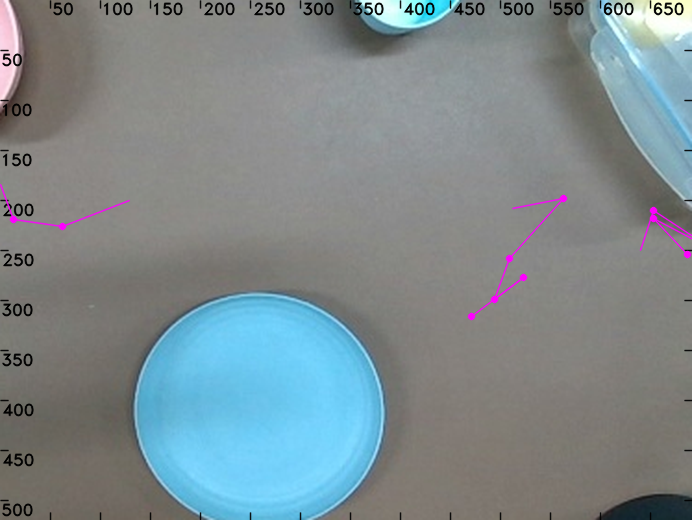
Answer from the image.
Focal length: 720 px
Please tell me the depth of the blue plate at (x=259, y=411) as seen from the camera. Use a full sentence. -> The blue plate at (x=259, y=411) has a depth from the camera of 58.1 cm.
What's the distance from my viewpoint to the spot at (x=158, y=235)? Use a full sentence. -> The z-distance from the camera to the spot at (x=158, y=235) is 56.3 cm.
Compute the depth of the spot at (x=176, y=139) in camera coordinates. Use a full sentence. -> Looking through the camera, the spot at (x=176, y=139) is about 55.5 cm away.
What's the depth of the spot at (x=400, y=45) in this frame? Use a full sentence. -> From where the picture was taken, the spot at (x=400, y=45) is about 55.9 cm away.
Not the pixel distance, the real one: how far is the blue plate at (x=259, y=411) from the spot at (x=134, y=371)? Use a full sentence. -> As the crow flies, the blue plate at (x=259, y=411) to the spot at (x=134, y=371) is 10.9 cm.
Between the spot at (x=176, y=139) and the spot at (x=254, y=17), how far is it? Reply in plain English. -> Straight-line distance, the spot at (x=254, y=17) to the spot at (x=176, y=139): 10.7 cm.
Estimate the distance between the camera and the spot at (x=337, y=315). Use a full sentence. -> The distance between the camera and the spot at (x=337, y=315) comes out to 58.0 cm.
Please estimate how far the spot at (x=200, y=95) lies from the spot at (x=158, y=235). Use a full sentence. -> The direct distance between the spot at (x=200, y=95) and the spot at (x=158, y=235) works out to 11.3 cm.
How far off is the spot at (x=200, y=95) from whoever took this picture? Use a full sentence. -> The spot at (x=200, y=95) is at a depth of 55.3 cm.
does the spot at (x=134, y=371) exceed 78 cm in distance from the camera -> Nope
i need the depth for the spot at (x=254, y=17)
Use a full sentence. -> The range from the camera to the spot at (x=254, y=17) is 54.9 cm.
